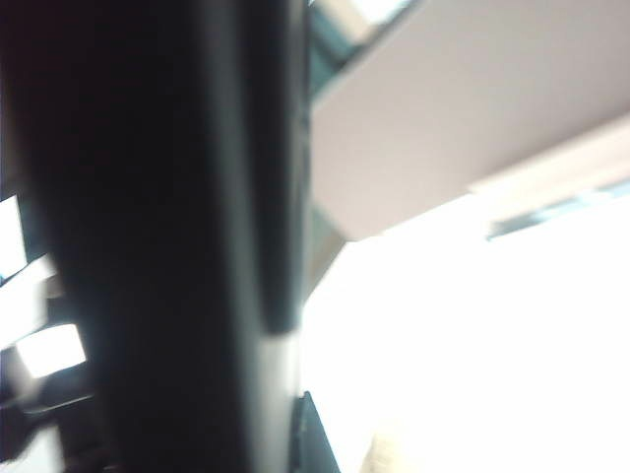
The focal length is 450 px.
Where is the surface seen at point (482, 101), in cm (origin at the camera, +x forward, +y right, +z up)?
(67.1, 24.2, 19.8)

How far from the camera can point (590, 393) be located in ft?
1.243

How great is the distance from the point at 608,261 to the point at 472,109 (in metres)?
0.315

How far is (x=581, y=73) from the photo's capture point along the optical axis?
0.575m

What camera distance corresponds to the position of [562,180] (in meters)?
0.663

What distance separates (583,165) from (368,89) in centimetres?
34.6

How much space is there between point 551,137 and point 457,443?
0.458 m

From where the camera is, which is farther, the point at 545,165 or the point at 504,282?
the point at 545,165

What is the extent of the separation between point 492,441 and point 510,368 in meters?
0.084

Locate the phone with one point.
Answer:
[147,236]

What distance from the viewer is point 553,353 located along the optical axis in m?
0.440

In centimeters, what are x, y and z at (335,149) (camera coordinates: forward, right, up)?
(90.4, 2.9, 17.3)

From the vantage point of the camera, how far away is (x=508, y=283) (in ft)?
1.889

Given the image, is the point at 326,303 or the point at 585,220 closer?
the point at 585,220

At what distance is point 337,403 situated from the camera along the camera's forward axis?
26.43 inches

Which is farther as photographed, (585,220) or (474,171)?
(474,171)

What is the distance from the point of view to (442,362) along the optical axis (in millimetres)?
558

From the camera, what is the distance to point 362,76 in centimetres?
74.3
